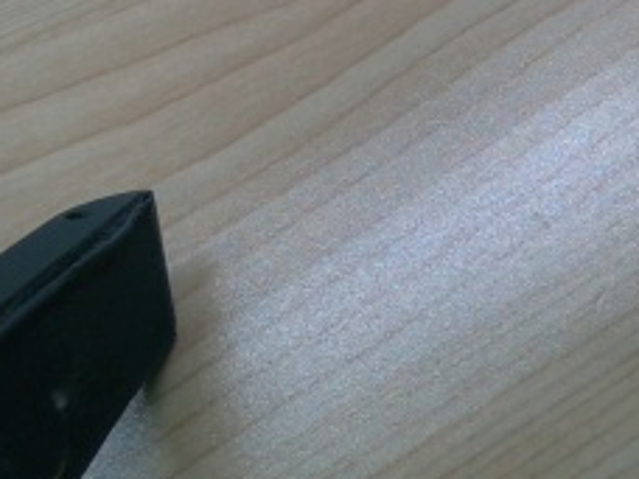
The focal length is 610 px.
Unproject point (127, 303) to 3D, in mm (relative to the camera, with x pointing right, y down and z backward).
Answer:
(-23, 8, -81)

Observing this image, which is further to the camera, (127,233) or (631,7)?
(631,7)

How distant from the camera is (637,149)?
10.3 cm

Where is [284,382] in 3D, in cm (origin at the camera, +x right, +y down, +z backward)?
(-0.5, 2.3, -9.9)

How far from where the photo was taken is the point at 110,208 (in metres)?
0.084

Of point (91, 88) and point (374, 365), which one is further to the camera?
point (91, 88)

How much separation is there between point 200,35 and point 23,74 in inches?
1.33

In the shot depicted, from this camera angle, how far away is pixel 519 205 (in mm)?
103

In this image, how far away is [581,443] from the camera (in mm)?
89

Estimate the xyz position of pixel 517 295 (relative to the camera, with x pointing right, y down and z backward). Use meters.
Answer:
(0.033, 0.009, -0.098)

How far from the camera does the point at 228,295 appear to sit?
0.105 m

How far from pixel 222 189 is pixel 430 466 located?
0.192 feet

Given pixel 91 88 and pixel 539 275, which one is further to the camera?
pixel 91 88

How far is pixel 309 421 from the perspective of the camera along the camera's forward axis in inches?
3.81

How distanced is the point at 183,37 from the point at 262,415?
74 mm

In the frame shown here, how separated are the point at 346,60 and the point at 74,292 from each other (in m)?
0.069

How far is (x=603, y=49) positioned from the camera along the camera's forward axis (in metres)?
0.111

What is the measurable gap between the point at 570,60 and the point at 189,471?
9.8cm

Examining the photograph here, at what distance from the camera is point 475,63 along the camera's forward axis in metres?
0.114

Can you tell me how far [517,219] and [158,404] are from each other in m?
0.066

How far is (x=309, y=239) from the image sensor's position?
0.107 metres
